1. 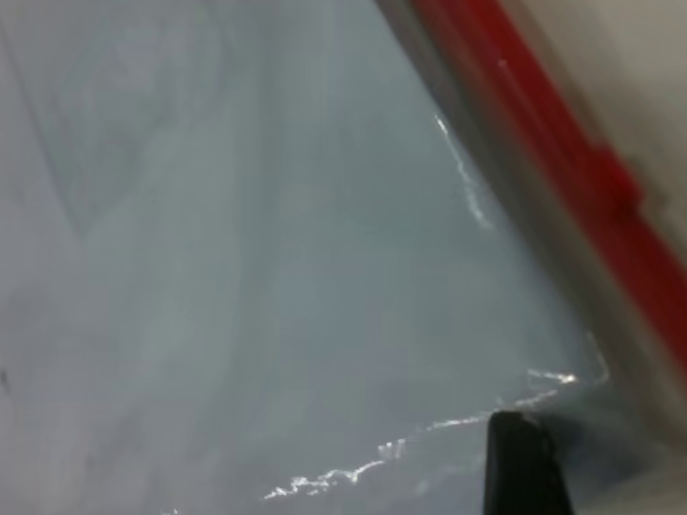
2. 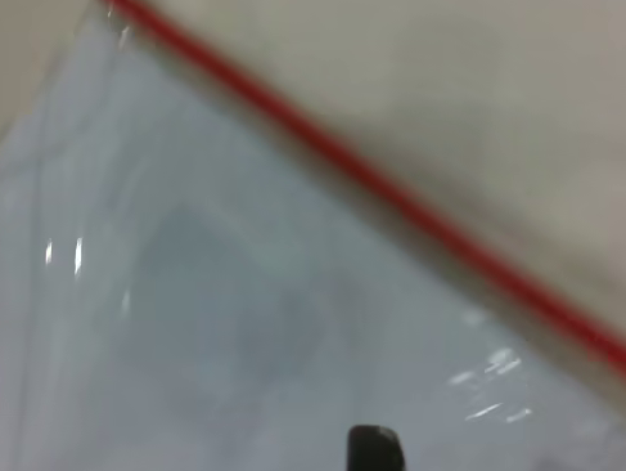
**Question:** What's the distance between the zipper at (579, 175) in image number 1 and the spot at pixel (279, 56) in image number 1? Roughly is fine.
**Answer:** 75 mm

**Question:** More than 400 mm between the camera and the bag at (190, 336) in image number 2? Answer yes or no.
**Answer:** no

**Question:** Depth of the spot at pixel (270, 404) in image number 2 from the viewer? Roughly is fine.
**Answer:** 296 mm

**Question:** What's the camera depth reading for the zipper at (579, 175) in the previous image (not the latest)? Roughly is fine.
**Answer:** 142 mm

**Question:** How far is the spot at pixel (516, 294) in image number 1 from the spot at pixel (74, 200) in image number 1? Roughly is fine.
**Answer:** 124 mm

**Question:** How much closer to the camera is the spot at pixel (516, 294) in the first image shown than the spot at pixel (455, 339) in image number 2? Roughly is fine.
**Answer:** 127 mm

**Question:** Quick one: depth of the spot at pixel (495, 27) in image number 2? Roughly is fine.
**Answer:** 298 mm

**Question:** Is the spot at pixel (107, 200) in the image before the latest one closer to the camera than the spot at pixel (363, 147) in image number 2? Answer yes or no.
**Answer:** yes

